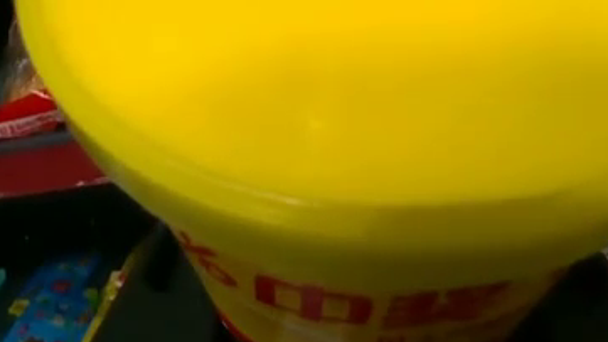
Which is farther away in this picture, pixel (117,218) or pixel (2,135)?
It's pixel (117,218).
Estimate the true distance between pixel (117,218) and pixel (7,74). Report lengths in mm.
I get 480 mm.
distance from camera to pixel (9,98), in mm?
Pixel (9,98) sits about 523 mm away.
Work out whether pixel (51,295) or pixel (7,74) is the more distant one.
I'd go with pixel (51,295).
